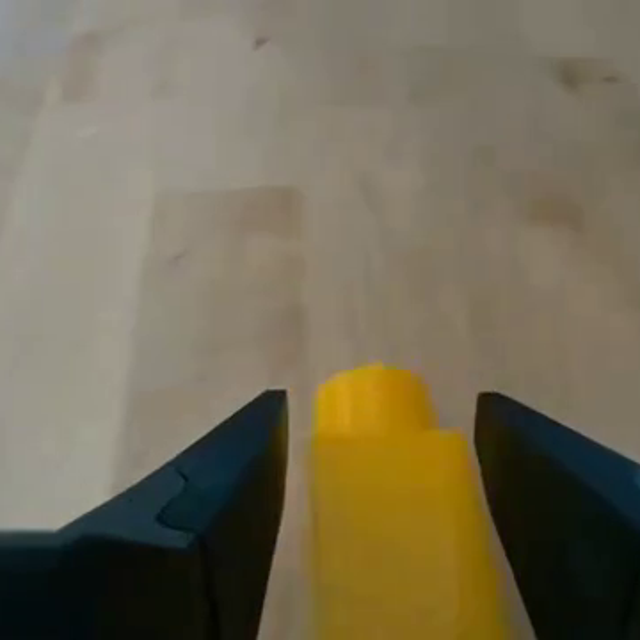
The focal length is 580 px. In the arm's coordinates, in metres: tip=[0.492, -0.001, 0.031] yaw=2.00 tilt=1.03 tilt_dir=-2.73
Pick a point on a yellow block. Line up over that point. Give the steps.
Yellow block: pixel (390, 516)
Where the gripper would land: (381, 436)
Gap right in the picture ~ 0.001 m
Gap up in the picture ~ -0.016 m
Picture right, in the arm's axes = (cos(yaw), sin(yaw)) = (cos(2.00), sin(2.00)) = (-0.416, 0.909)
Picture up, in the arm's axes = (-sin(yaw), cos(yaw)) = (-0.909, -0.416)
Move = gap right * picture right + gap up * picture up = 0.001 * (-0.416, 0.909) + (-0.016) * (-0.909, -0.416) = (0.014, 0.008) m
Goal = tip + move = (0.492, -0.001) + (0.014, 0.008) = (0.506, 0.007) m
Length of the move = sqrt(0.014**2 + 0.008**2) = 0.016 m
Lined up already (within 0.02 m)? 0.016 < 0.02, so yes
